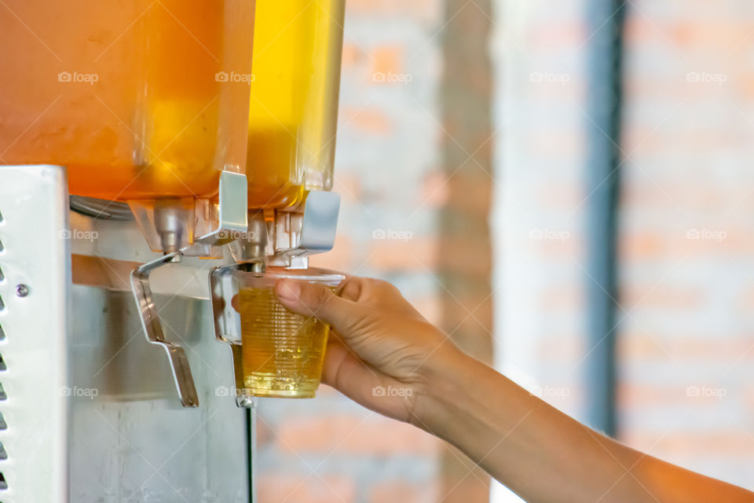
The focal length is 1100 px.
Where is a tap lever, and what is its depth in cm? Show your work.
Pixel: (158, 332)
Endpoints: (142, 266), (189, 405)
Apparent span = √((189 − 142)² + (405 − 266)²) = 147 px
True span ≈ 9.6 cm
Distance = focal length × true span / apparent span = 1100 × 9.6 / 147 = 71.8 cm
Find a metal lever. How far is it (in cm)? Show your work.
Pixel: (214, 237)
Endpoints: (181, 402), (230, 171)
Apparent span = √((230 − 181)² + (402 − 171)²) = 236 px
True span ≈ 15.0 cm
Distance = focal length × true span / apparent span = 1100 × 15.0 / 236 = 69.9 cm
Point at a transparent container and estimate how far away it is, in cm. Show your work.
Pixel: (270, 332)
Endpoints: (247, 272), (295, 396)
Apparent span = √((295 − 247)² + (396 − 272)²) = 133 px
True span ≈ 9.1 cm
Distance = focal length × true span / apparent span = 1100 × 9.1 / 133 = 75.3 cm
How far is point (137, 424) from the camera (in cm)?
73.3
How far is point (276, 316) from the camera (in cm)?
75.0
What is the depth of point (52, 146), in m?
0.619
